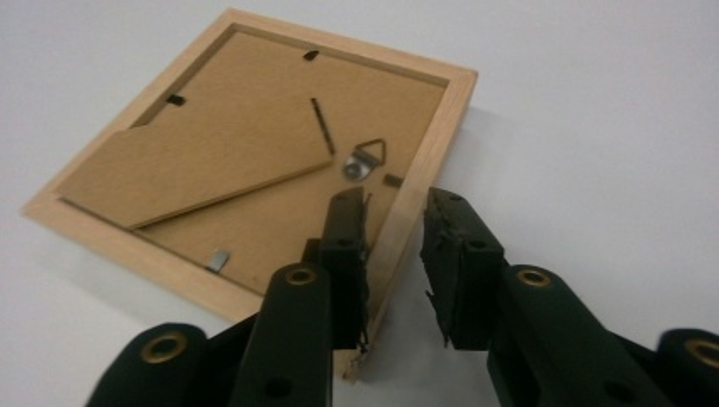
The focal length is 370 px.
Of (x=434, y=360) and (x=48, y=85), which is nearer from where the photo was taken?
(x=434, y=360)

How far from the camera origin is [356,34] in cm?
20.6

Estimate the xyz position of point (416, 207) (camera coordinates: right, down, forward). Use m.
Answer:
(0.017, 0.001, 0.107)

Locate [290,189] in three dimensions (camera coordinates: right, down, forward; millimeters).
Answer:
(-22, -4, 118)

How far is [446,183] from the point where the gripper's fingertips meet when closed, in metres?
0.05

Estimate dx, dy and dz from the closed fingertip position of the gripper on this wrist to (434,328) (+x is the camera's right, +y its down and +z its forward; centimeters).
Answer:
(1.7, 3.6, 1.3)

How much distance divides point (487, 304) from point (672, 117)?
0.537 ft

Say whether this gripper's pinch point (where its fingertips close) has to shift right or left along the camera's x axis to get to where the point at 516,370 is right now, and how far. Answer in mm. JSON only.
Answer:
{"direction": "right", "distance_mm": 19}

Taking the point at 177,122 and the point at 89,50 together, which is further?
the point at 89,50

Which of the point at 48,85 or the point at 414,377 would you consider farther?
the point at 48,85

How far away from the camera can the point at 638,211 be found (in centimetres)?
14.5

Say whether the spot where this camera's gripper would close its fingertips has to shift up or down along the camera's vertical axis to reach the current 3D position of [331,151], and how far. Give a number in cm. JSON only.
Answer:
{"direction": "up", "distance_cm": 2.4}

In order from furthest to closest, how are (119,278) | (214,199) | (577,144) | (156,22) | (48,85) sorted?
(156,22)
(48,85)
(577,144)
(119,278)
(214,199)

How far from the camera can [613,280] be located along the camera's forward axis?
0.432ft

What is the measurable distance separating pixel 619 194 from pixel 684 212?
0.077ft

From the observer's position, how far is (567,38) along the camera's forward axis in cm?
19.9

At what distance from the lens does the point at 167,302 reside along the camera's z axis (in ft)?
0.44

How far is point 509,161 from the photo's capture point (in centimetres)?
15.9

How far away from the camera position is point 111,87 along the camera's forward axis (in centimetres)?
19.4

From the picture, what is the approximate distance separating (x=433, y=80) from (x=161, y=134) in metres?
0.11

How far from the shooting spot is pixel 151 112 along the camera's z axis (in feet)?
0.46

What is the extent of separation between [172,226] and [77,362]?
64 mm

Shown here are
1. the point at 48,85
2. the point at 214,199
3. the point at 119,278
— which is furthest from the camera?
the point at 48,85

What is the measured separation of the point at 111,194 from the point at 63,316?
5.9 centimetres

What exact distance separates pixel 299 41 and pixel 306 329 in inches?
5.66

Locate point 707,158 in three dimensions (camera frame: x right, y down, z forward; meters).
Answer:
(0.149, -0.019, 0.156)

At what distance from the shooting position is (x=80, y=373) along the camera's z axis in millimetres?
123
